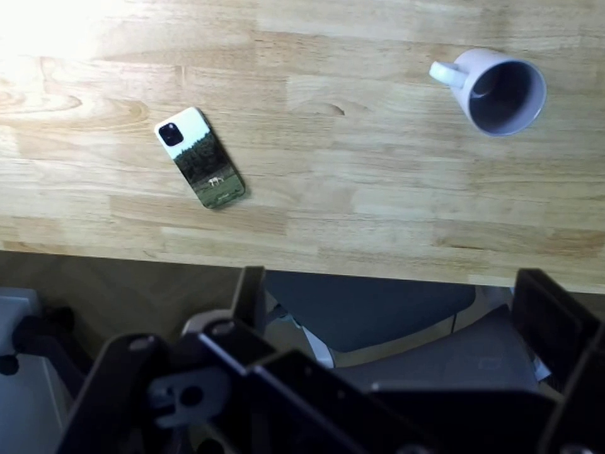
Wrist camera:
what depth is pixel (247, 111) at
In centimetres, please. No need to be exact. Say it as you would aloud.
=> sixty-five centimetres
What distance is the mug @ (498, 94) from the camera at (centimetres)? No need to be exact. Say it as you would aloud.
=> fifty-nine centimetres
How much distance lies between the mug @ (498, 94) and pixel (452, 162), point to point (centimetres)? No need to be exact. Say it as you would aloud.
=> twelve centimetres
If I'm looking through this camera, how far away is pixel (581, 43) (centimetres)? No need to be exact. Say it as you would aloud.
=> fifty-nine centimetres
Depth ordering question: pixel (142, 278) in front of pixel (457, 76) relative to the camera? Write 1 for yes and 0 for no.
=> 0
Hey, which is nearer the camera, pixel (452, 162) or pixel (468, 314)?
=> pixel (452, 162)
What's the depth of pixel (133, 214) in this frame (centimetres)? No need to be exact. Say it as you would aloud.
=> seventy-five centimetres
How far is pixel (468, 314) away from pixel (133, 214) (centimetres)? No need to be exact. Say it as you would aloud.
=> one hundred twenty-six centimetres
